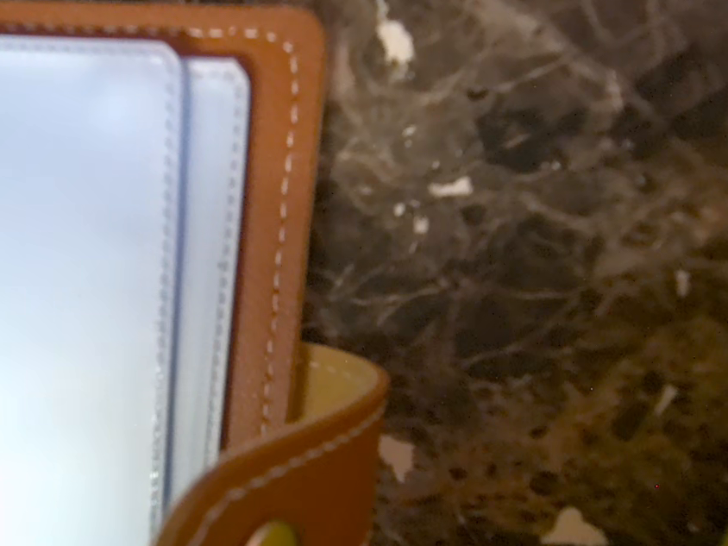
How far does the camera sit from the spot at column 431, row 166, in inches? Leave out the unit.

3.4

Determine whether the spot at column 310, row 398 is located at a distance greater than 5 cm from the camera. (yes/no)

Yes.

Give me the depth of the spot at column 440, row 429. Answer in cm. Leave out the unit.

8.9

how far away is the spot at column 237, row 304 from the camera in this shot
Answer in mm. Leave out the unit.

78

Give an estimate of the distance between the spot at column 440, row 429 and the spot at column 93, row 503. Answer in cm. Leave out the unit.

5.3

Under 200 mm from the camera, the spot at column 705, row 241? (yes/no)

Yes.

